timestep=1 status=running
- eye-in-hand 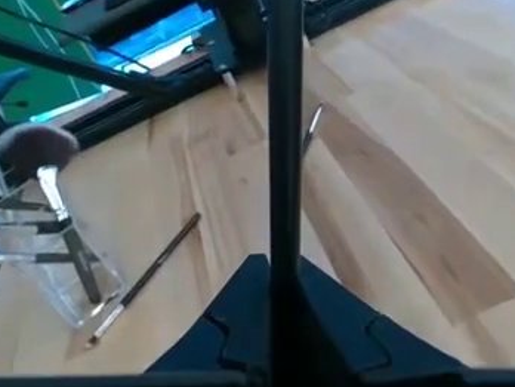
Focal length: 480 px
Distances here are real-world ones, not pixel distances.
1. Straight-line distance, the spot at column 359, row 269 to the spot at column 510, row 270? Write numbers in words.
Nine centimetres
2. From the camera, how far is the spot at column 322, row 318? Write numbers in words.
Seven centimetres
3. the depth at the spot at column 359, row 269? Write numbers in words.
Thirty-two centimetres
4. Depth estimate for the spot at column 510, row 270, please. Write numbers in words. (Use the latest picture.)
Twenty-eight centimetres
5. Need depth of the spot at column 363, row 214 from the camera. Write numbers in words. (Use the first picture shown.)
Thirty-six centimetres
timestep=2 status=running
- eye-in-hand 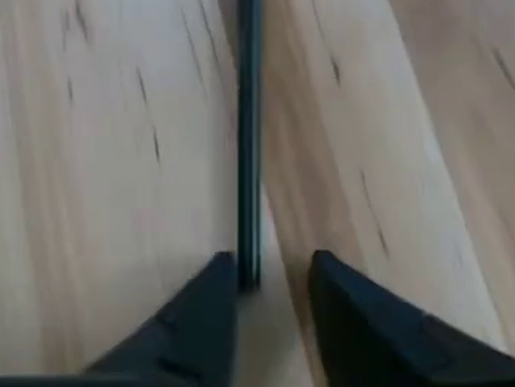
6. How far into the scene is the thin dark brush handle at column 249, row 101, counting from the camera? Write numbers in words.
Twelve centimetres
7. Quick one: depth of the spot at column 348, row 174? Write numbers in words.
Twelve centimetres
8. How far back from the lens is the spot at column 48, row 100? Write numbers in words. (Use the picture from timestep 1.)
Two hundred twenty-nine centimetres
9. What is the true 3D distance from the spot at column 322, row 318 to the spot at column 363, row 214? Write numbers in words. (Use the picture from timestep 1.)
Twenty-nine centimetres
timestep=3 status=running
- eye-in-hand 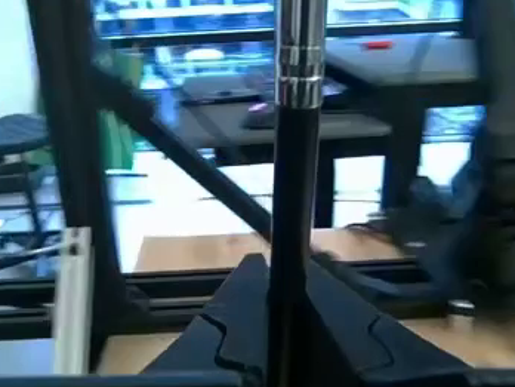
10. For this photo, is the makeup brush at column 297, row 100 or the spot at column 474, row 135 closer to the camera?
The makeup brush at column 297, row 100
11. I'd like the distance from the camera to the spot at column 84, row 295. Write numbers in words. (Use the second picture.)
Eleven centimetres
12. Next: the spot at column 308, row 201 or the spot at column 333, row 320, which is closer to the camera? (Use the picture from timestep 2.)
The spot at column 333, row 320
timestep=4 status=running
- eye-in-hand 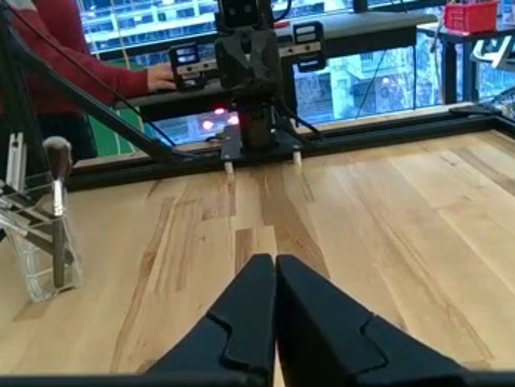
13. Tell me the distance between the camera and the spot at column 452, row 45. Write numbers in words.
Two hundred sixty-four centimetres
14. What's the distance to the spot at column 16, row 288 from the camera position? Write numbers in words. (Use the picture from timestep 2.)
Eleven centimetres
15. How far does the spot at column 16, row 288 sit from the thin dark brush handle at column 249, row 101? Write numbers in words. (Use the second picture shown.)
Seven centimetres
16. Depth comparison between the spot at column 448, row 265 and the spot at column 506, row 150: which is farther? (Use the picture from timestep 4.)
The spot at column 506, row 150
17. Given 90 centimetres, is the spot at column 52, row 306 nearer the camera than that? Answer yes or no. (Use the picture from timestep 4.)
Yes
